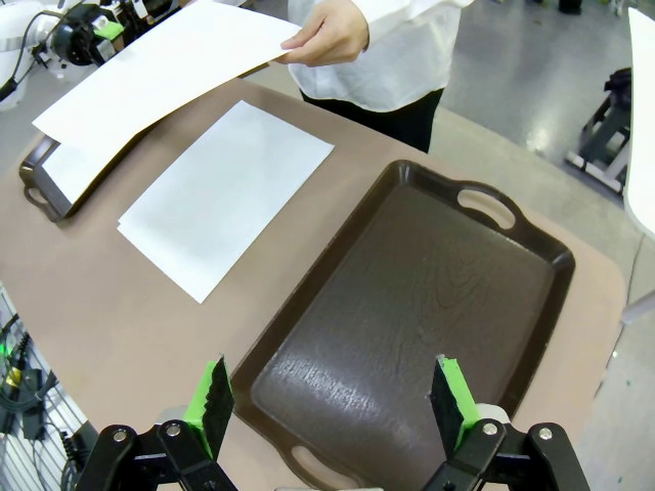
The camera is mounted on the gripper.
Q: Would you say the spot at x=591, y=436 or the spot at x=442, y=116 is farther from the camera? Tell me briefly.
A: The spot at x=442, y=116 is deeper.
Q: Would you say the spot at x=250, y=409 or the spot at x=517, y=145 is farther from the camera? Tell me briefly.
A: The spot at x=517, y=145 is deeper.
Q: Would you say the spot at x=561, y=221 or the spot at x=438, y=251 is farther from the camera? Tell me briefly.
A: The spot at x=561, y=221 is deeper.
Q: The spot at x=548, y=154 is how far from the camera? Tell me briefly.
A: Around 4.3 ft.
